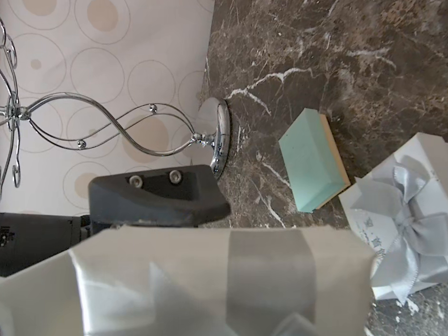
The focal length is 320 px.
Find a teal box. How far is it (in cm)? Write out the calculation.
Location: (309, 160)
Opposite edges: (295, 120), (326, 202)
Apparent size = sqrt((326 - 295)^2 + (202 - 120)^2) = 88 px
Real size: about 8.2 cm
Depth = focal length * real size / apparent size = 320 * 8.2 / 88 = 29.8 cm
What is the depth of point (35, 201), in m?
0.675
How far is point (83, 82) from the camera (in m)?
0.660
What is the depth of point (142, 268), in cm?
7.5
